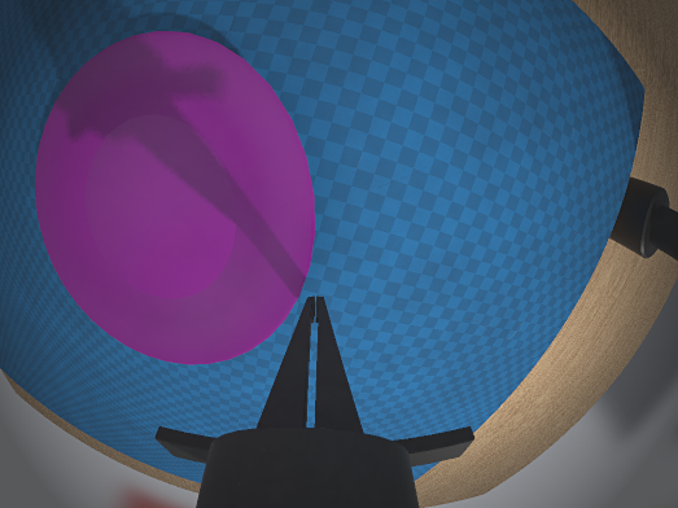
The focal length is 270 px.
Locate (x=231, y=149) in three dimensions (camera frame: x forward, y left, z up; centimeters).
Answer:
(13.6, 6.0, 5.8)

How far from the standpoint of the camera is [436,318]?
0.201 metres

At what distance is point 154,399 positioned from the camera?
236mm

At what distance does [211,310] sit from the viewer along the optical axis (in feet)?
0.577

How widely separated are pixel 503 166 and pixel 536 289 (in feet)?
0.392

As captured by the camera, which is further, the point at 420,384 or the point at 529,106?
the point at 420,384

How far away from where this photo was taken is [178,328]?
0.584ft

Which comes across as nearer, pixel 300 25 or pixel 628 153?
pixel 300 25

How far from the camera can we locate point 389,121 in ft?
0.466

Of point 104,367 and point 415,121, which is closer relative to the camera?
point 415,121

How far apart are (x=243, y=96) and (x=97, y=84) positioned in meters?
0.108

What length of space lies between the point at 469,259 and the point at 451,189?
0.054m

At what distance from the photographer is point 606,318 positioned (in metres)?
1.449

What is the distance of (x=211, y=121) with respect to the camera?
0.128m

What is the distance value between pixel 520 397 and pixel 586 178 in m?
2.357

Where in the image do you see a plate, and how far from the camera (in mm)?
[175, 198], 148 mm

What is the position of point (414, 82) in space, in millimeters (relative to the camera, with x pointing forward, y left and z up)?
(133, -44, 99)

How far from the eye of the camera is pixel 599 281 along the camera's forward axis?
1.275 metres
